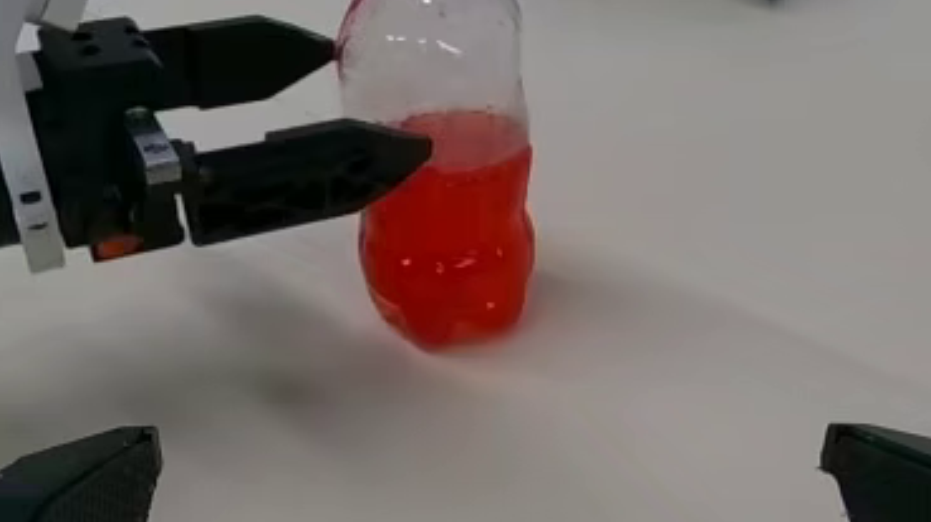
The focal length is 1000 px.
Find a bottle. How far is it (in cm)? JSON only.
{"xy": [432, 21], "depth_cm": 28.3}
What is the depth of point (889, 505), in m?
0.09
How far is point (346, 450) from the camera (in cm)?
31.2
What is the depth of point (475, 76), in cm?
29.0
